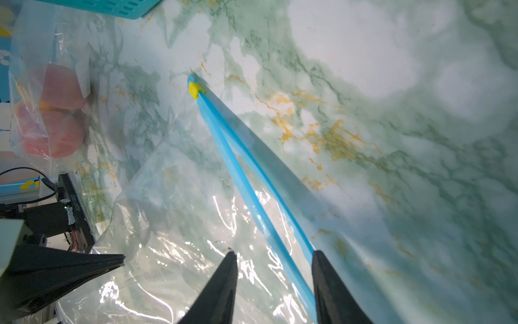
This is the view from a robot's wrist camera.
> How far are you from the teal basket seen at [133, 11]? Measure from the fingertips.
9.8 inches.
